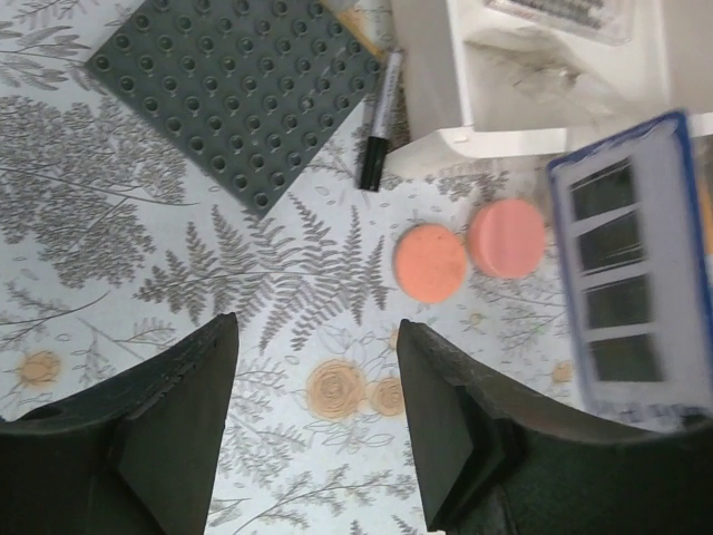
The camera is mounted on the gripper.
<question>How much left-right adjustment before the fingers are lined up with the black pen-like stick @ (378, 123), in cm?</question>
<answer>About 3.6 cm to the right, I think.</answer>
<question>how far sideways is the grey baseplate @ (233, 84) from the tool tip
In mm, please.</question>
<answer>It's 51 mm to the left.</answer>
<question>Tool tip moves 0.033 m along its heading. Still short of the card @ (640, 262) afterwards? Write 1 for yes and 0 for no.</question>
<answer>1</answer>
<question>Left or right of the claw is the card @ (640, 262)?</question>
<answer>The card @ (640, 262)? right.</answer>
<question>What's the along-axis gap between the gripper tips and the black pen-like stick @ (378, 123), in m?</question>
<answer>Close to 0.181 m.</answer>
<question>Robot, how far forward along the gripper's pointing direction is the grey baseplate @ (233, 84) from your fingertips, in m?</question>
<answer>Something like 0.182 m.</answer>
